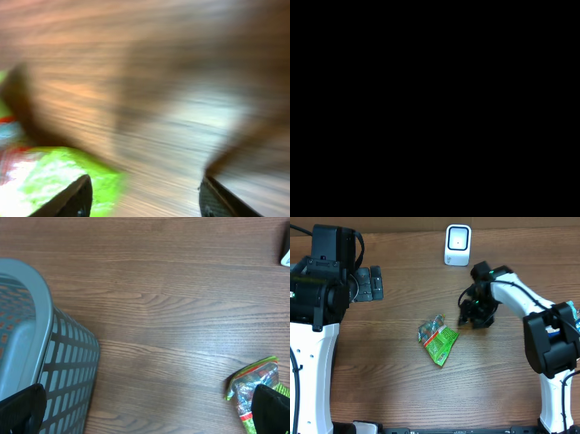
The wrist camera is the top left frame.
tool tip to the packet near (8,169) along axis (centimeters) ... 1.8
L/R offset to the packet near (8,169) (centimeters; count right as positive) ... -7.7
